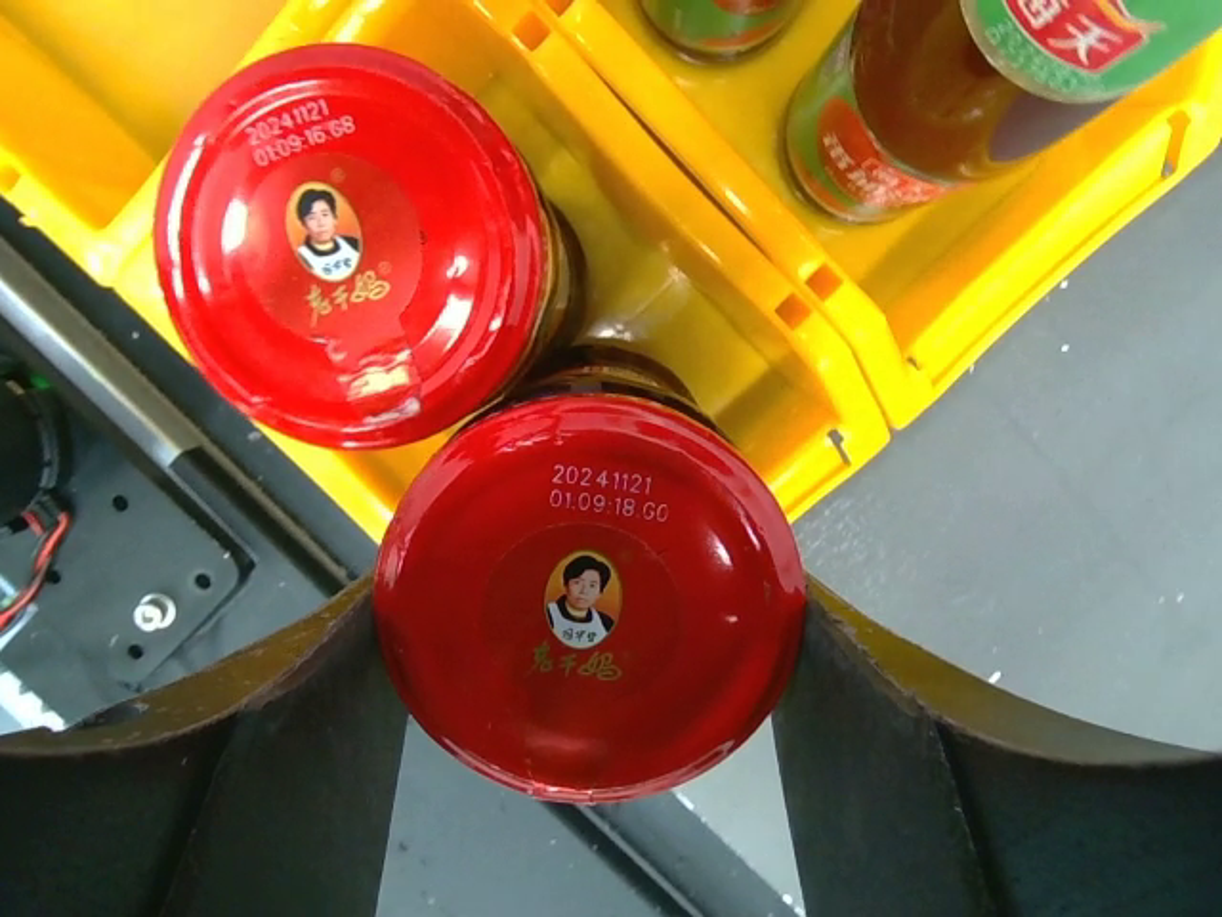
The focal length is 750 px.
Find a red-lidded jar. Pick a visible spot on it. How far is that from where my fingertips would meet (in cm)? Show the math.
Where the fingertips would meet: pixel (592, 566), depth ≈ 14.9 cm
Red-lidded jar: pixel (363, 253), depth ≈ 12.1 cm
Ahead = object depth − fingertip depth = 12.1 − 14.9 = -2.8 cm
Right of the fingertips ≈ -3.6 cm
Down from the fingertips ≈ -5.5 cm
Straight-line distance = √(ahead² + right² + down²) = √((-2.8)² + (-3.6)² + (-5.5)²) = 7.1 cm
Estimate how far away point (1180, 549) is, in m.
0.264
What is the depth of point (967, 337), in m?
0.214
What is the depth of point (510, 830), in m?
0.293
